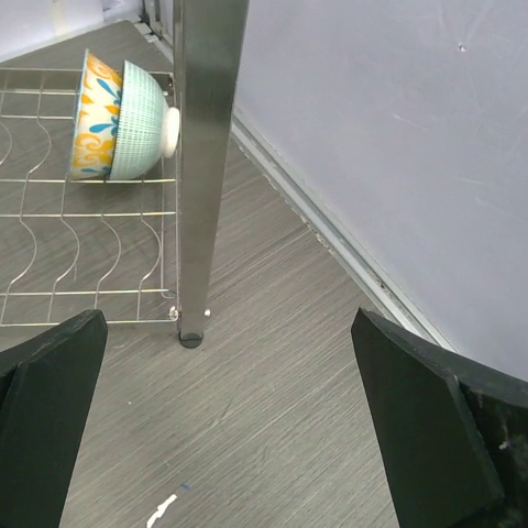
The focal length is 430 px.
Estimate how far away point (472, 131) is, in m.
0.341
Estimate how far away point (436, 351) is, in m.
0.102
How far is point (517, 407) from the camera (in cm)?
6.5
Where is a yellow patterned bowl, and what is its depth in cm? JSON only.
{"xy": [101, 83], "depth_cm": 36.6}
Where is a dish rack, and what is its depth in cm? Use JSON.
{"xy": [1, 244], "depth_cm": 44.2}
